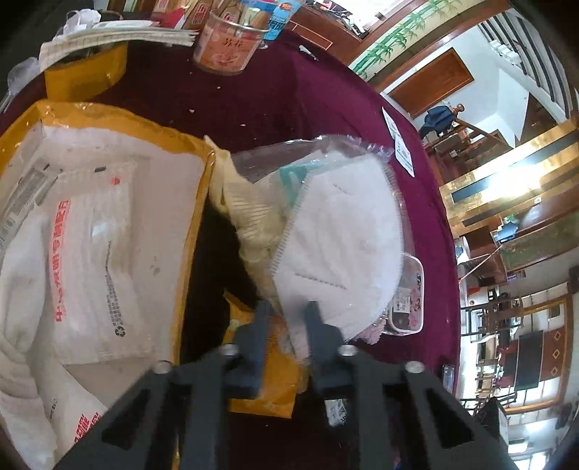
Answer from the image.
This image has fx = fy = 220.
[request] What is the depth value of the spot at pixel (195, 271), in cm? Format: JSON
[reply] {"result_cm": 14.4}
[request] What is the depth value of the spot at pixel (434, 308), in cm? Format: JSON
[reply] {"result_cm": 31.9}
[request] What is the depth value of the spot at pixel (261, 319), in cm? Format: JSON
[reply] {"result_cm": 10.2}
[request] What is the depth value of the spot at pixel (308, 290), in cm? Format: JSON
[reply] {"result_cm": 12.1}
[request] What is the depth value of the spot at pixel (418, 204), in cm? Format: JSON
[reply] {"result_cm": 39.4}
[request] What is the depth value of the spot at pixel (106, 189), in cm? Format: JSON
[reply] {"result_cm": 10.4}
